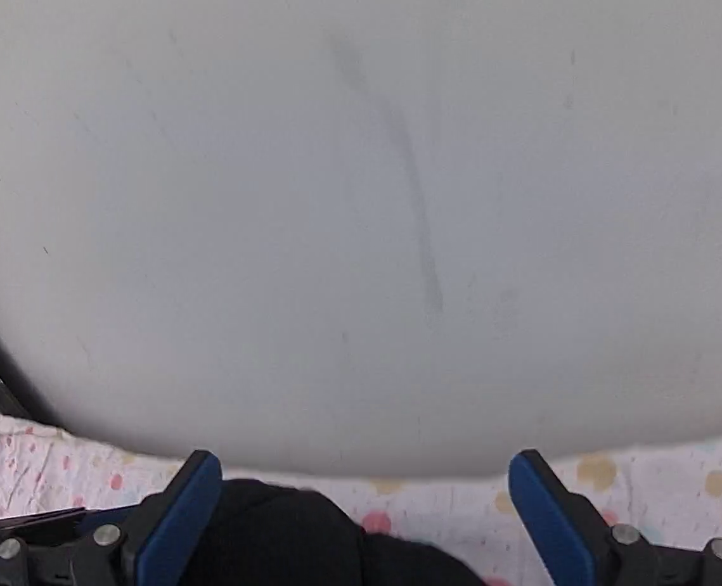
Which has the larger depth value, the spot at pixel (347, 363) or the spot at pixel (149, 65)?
spot at pixel (347, 363)
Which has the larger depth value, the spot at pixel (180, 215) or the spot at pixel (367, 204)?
spot at pixel (180, 215)
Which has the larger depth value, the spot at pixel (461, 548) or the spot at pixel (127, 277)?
spot at pixel (127, 277)
